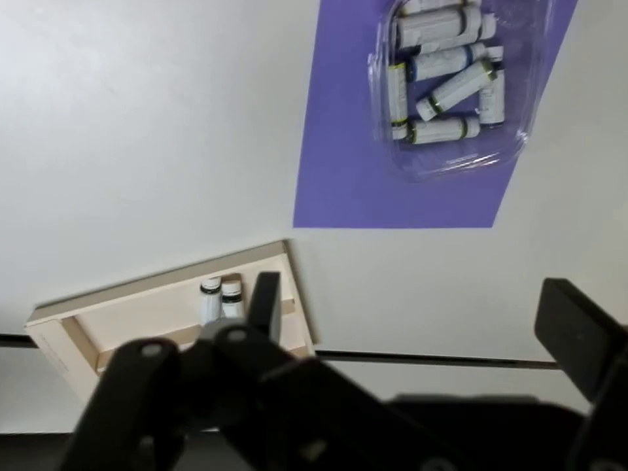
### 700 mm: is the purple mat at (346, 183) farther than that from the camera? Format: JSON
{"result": false}

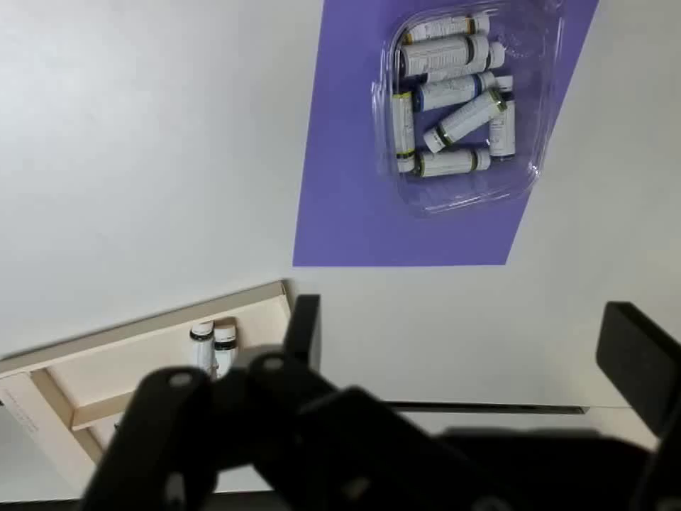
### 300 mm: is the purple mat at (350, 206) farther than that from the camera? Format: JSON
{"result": true}

